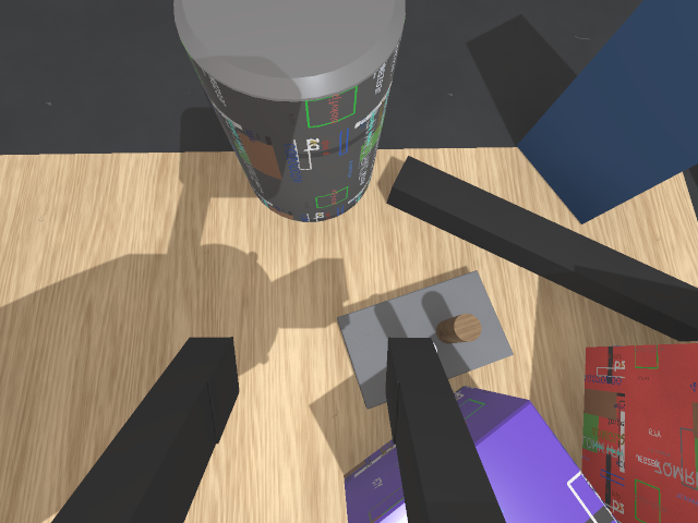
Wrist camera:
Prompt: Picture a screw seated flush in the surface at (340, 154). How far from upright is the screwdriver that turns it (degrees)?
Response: 90°

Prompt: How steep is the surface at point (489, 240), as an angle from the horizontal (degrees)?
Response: 90°

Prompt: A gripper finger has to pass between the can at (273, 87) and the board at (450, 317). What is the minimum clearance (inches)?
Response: 2.1 inches

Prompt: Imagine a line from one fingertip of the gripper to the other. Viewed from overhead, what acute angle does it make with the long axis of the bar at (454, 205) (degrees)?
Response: 26°

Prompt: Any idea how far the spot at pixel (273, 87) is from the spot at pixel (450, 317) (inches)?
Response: 5.5 inches

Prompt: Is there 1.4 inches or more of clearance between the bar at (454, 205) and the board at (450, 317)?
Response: no

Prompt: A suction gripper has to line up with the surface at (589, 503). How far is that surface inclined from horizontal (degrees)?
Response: 0°

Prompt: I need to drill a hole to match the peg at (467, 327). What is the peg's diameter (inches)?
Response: 0.5 inches

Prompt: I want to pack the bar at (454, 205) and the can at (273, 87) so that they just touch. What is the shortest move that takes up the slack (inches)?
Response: 0.5 inches

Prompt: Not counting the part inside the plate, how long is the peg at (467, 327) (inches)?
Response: 1.1 inches

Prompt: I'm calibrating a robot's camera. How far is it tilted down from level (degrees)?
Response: 75°

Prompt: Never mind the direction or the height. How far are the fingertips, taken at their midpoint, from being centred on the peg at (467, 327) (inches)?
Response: 2.7 inches

